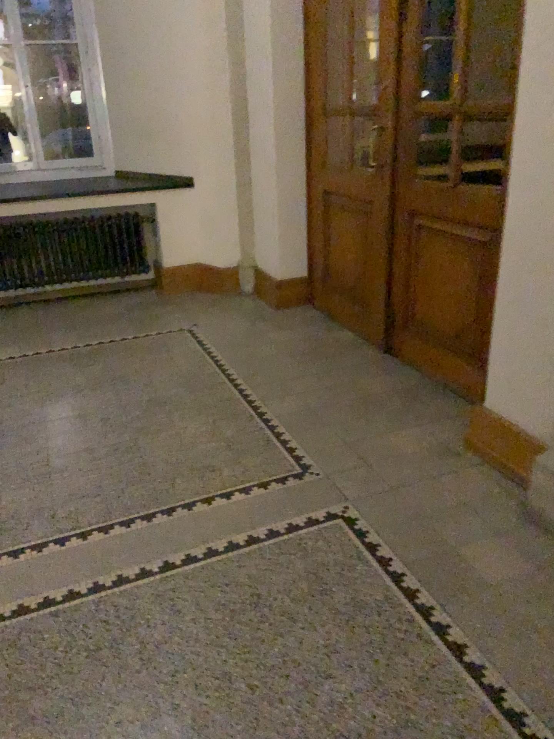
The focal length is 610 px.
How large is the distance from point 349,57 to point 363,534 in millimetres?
3417

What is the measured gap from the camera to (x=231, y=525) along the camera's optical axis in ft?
7.71

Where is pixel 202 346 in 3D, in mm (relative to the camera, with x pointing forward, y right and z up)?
(4066, -488, 99)

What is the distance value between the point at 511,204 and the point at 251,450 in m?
1.51

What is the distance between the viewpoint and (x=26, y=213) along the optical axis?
4840 millimetres

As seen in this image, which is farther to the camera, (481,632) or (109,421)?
(109,421)

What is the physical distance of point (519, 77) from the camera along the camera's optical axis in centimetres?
217

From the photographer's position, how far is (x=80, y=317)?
4.85 metres

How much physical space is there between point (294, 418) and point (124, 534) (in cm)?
109

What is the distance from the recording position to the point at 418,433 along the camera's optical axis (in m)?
2.92

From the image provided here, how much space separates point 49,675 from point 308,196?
3568 millimetres

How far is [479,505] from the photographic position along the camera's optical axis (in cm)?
238

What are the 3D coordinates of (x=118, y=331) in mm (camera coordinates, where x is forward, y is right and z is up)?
(4438, -1137, 212)

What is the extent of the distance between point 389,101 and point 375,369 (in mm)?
1493

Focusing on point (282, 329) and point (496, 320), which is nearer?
point (496, 320)

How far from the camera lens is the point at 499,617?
1868 millimetres

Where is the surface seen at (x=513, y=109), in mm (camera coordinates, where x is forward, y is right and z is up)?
(2193, 848, 898)

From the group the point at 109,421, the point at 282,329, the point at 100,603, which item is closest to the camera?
the point at 100,603

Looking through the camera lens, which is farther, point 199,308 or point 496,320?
point 199,308

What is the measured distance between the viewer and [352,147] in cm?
423

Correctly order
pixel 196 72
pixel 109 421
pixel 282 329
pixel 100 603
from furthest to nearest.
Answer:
pixel 196 72 > pixel 282 329 > pixel 109 421 > pixel 100 603

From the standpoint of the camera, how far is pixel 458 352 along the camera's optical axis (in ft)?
10.5

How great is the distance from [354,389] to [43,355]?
2092 millimetres
